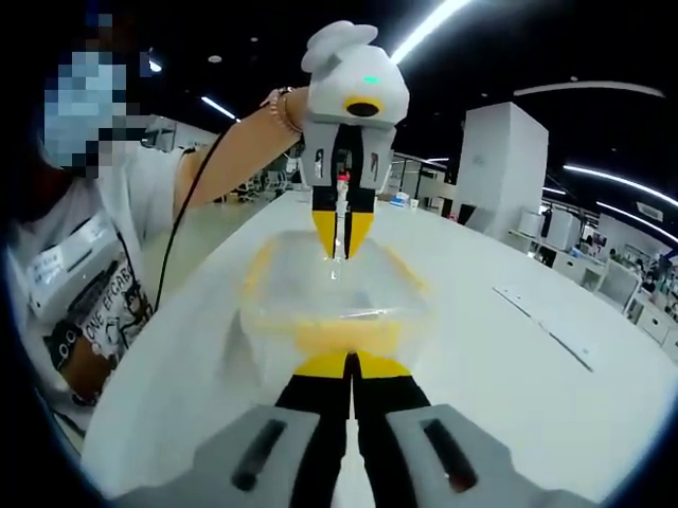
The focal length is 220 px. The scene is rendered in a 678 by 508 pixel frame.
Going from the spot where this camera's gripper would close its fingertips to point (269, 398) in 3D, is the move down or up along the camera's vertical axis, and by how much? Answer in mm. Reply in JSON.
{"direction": "down", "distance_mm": 51}

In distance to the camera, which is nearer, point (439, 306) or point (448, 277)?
point (439, 306)

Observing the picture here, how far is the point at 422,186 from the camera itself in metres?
5.161

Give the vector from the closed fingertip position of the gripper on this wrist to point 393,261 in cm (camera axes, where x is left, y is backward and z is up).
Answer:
(-3.3, -11.2, 5.0)

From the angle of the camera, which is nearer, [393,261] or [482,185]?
[393,261]

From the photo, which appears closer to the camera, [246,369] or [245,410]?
[245,410]

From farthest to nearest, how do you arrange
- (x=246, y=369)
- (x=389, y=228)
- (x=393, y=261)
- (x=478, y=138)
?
1. (x=478, y=138)
2. (x=389, y=228)
3. (x=393, y=261)
4. (x=246, y=369)

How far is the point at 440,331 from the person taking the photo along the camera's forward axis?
0.823 feet

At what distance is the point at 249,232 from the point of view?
522 millimetres

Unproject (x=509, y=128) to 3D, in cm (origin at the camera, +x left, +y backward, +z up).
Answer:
(-203.0, -202.2, 167.0)

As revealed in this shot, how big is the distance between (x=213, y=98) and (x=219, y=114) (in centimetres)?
77.9

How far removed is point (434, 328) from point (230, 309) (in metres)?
0.247

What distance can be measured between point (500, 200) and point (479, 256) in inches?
91.25

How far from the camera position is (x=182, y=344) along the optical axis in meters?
0.156

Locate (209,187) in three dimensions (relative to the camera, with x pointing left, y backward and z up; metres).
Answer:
(0.200, -0.255, 0.096)

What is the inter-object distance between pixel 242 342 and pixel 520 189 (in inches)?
130.89

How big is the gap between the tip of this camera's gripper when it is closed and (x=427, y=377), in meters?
0.096

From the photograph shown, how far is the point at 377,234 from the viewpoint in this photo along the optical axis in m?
0.686

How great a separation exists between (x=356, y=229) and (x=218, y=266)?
0.258m

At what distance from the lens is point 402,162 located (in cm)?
516.5

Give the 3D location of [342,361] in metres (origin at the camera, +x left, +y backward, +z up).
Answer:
(0.005, -0.099, -0.050)

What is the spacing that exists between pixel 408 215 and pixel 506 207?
2018 mm

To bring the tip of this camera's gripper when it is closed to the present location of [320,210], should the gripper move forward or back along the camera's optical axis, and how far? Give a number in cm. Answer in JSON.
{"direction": "forward", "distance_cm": 6.4}

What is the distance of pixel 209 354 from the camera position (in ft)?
0.521

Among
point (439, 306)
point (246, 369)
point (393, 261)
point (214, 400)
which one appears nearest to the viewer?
point (214, 400)

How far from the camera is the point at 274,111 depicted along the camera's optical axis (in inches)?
8.12

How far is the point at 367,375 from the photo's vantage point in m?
0.086
